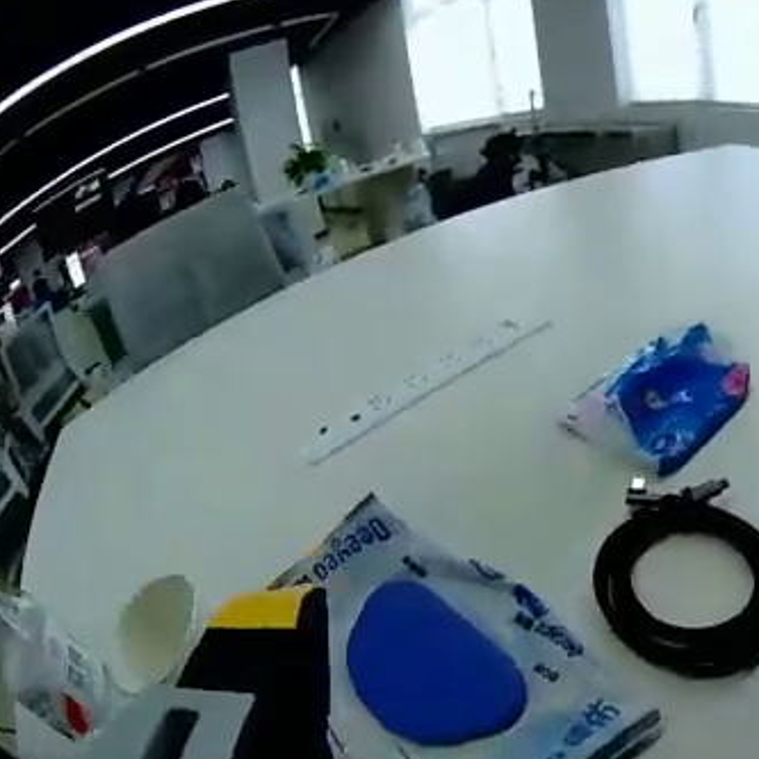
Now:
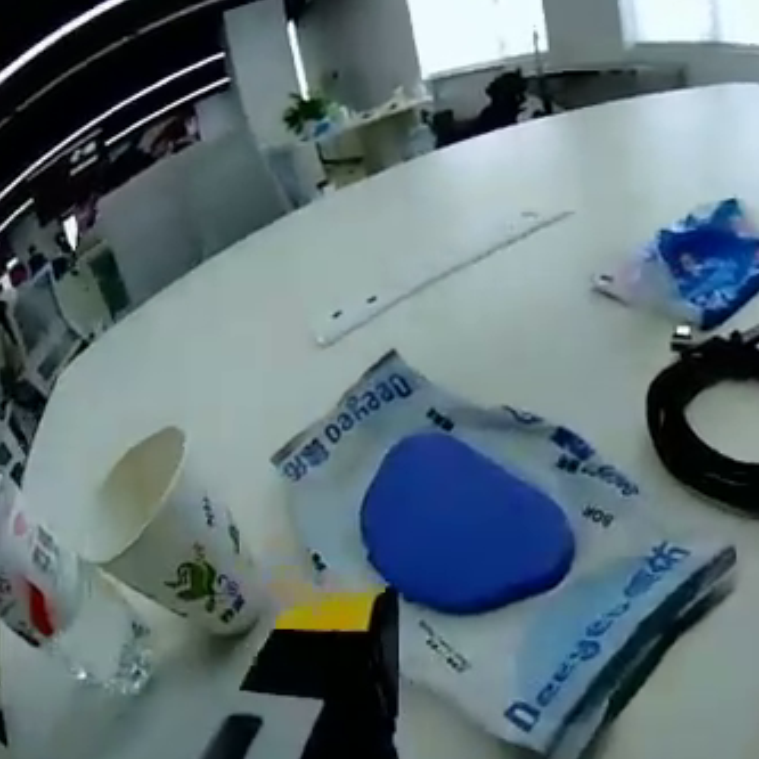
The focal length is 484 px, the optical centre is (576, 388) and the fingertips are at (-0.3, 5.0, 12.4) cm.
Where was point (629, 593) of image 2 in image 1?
[567, 742]
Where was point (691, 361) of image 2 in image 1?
[643, 517]
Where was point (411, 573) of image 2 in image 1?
[391, 707]
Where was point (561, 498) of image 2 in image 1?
[516, 653]
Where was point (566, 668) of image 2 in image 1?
out of view
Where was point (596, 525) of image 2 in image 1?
[544, 680]
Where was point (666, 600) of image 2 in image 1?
[595, 753]
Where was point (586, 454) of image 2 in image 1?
[540, 613]
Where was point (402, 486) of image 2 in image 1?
[381, 630]
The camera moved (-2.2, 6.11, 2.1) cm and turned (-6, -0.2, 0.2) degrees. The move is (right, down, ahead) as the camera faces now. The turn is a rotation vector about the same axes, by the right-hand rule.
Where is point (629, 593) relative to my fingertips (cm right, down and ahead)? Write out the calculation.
Match in image 1: (567, 742)
Lens distortion: too large to triangulate
Depth by eye ~ 16.2 cm
Right of the camera ~ 1.9 cm
Down from the camera ~ 7.3 cm
Offset = (right, down, depth) - fingertips = (1.9, 7.3, 16.2) - (-0.3, 5.0, 12.4) = (2.2, 2.3, 3.8) cm
Between the fingers? no
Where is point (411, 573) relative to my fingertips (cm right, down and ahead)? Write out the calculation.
Match in image 1: (391, 707)
Lens distortion: too large to triangulate
Depth by eye ~ 17.9 cm
Right of the camera ~ -6.8 cm
Down from the camera ~ 7.5 cm
Offset = (right, down, depth) - fingertips = (-6.8, 7.5, 17.9) - (-0.3, 5.0, 12.4) = (-6.5, 2.5, 5.5) cm
Between the fingers? no
